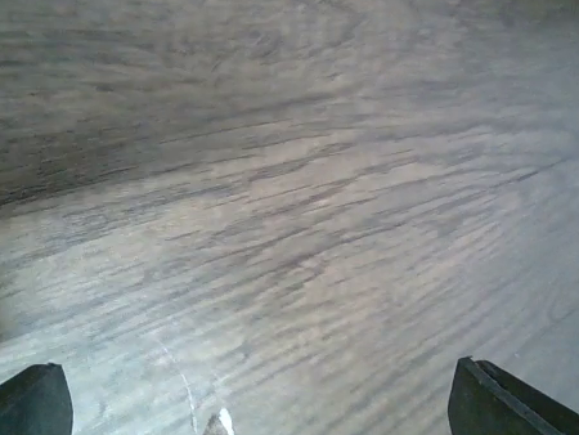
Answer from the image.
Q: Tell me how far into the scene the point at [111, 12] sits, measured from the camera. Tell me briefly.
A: The camera is separated from the point at [111, 12] by 10.9 cm.
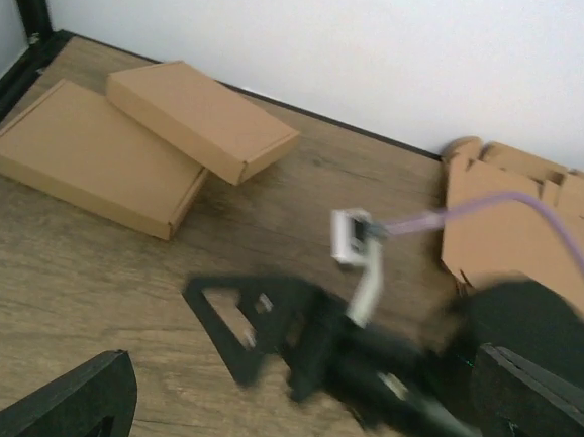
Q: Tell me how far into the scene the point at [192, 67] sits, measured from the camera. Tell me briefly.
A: The camera is separated from the point at [192, 67] by 56.0 cm.
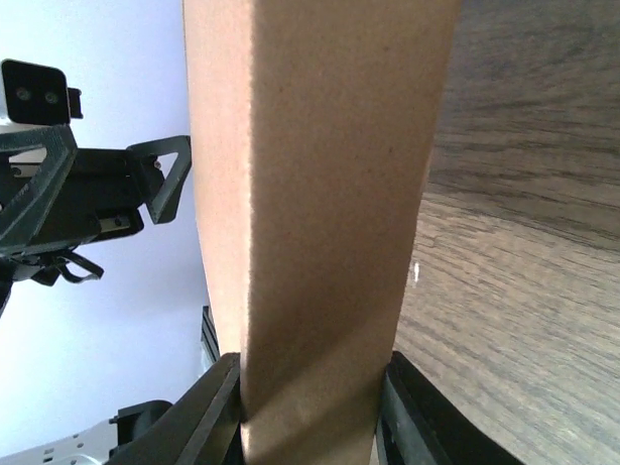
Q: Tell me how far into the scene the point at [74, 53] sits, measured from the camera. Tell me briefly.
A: The camera is separated from the point at [74, 53] by 58.7 cm.
